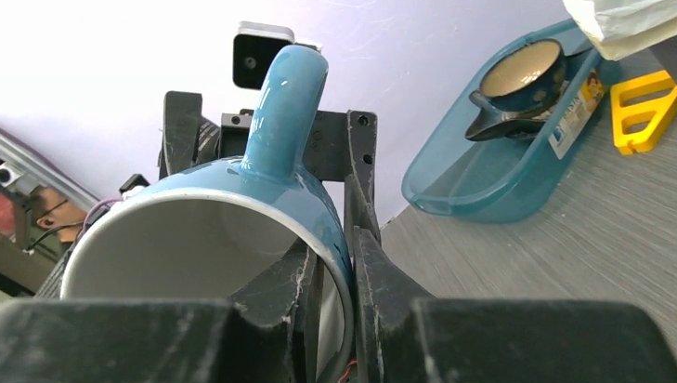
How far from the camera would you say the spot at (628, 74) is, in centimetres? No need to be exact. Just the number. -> 54
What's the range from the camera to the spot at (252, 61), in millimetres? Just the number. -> 282
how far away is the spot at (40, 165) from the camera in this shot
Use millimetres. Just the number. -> 740
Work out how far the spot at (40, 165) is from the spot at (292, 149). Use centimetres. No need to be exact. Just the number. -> 83
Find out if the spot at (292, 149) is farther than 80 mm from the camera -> Yes
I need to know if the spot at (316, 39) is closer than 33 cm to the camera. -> No
